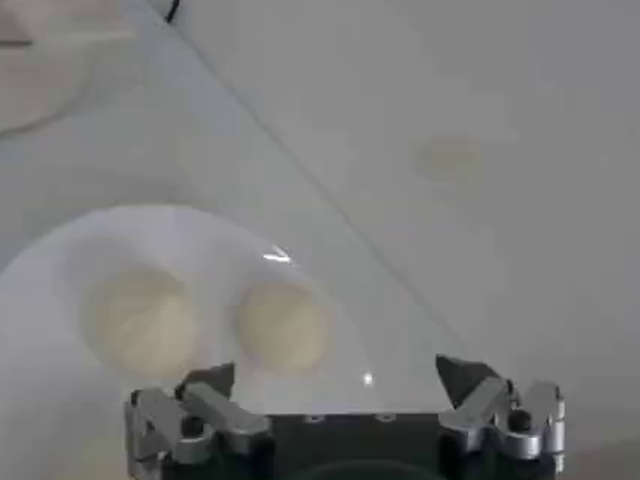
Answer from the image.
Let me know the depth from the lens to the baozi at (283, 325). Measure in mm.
around 432 mm
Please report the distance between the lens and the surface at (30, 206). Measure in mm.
around 364 mm
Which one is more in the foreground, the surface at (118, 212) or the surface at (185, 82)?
the surface at (118, 212)
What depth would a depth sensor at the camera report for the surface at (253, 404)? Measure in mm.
around 370 mm
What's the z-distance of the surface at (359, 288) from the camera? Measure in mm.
around 535 mm
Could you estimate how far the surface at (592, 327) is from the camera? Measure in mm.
around 509 mm
